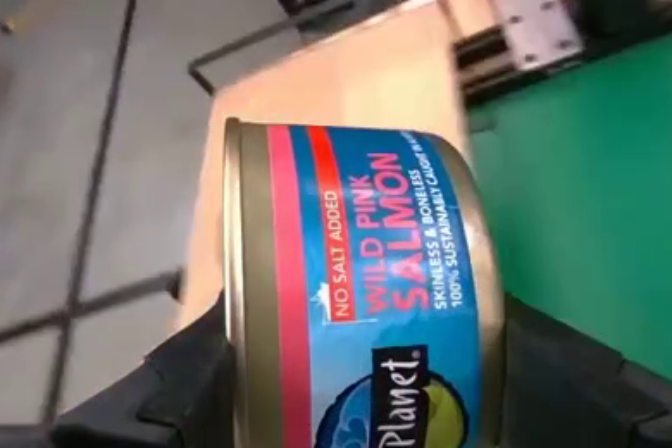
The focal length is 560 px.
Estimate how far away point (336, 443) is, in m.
0.088
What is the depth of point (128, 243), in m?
2.037
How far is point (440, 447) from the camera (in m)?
0.092
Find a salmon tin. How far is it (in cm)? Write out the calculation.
Location: (359, 319)
Edge pixels: (219, 322), (502, 322)
Size in the image = 502 − 219 = 283 px
Real size ≈ 4.4 cm
Distance = focal length × real size / size in the image = 560 × 4.4 / 283 = 8.7 cm
